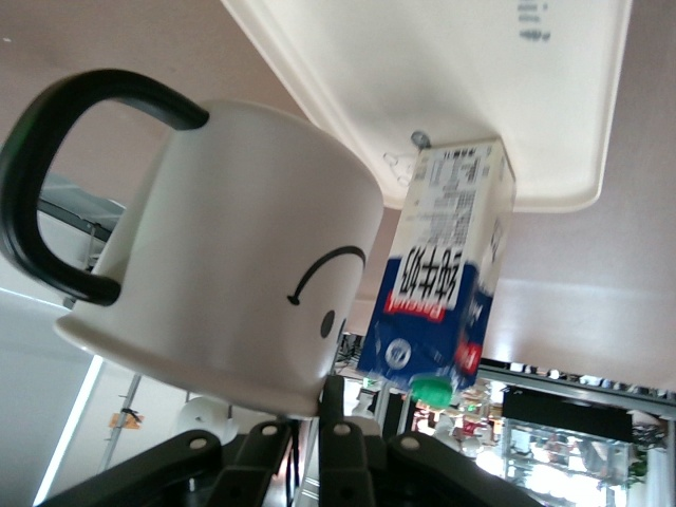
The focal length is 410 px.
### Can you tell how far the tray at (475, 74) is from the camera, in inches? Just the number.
10.8

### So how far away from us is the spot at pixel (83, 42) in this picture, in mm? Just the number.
346

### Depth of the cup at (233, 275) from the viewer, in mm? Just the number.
101

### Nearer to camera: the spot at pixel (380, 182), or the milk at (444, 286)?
milk at (444, 286)

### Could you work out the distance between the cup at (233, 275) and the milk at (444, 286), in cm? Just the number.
22.4

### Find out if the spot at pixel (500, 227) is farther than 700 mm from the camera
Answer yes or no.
No.

